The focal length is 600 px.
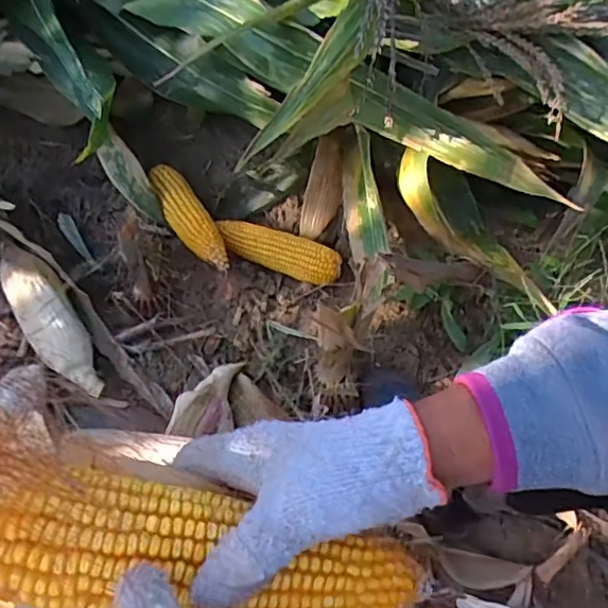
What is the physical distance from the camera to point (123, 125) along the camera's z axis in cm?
98.1

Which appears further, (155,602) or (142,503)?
(142,503)

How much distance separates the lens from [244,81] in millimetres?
873

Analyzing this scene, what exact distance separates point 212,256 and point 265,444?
0.592 metres

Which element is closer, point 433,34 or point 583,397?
point 583,397

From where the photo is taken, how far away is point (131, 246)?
782 mm

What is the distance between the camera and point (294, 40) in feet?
2.249

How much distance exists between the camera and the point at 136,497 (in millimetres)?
273

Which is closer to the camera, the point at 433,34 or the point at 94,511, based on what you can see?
the point at 94,511

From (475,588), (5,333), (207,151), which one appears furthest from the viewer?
(207,151)

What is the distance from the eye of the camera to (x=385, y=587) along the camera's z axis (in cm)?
29.5

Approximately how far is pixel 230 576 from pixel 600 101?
0.663 m

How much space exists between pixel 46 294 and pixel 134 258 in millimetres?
126

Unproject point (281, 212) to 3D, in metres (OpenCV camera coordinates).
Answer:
(-0.035, -0.143, 0.939)

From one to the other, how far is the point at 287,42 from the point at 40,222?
463mm

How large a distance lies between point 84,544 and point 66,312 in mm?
603

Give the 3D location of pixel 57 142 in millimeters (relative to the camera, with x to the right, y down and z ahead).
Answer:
(-430, -282, 1053)

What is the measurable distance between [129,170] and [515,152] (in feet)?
1.813

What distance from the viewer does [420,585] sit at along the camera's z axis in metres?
0.313

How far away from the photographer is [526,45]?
69.2 cm

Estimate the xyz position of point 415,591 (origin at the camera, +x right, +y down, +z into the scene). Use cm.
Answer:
(5.7, 14.8, 30.9)

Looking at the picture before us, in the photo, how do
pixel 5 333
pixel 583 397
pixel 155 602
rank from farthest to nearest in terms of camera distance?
pixel 5 333, pixel 583 397, pixel 155 602

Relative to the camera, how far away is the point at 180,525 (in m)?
0.270
